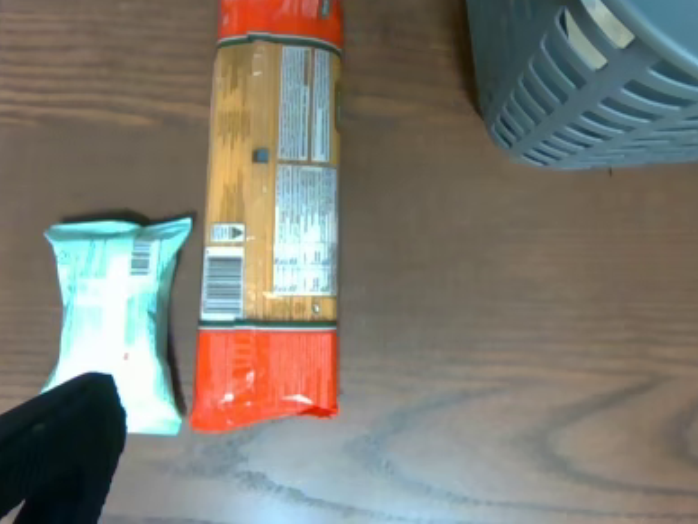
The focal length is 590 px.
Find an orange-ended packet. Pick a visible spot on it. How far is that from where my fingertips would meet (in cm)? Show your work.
Where the fingertips would meet: pixel (392, 407), depth ~ 9.5 cm
Orange-ended packet: pixel (268, 326), depth ~ 34.7 cm
Ahead = object depth - fingertip depth = 34.7 - 9.5 = 25.2 cm
Right of the fingertips ~ -7.6 cm
Down from the fingertips ~ 4.1 cm
Straight-line distance = sqrt(ahead**2 + right**2 + down**2) = sqrt(25.2**2 + (-7.6)**2 + 4.1**2) = 26.6 cm
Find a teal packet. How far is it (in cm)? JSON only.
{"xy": [116, 256], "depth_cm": 34.4}
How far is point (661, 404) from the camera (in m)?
0.394
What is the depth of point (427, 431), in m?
0.377
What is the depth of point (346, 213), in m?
0.396
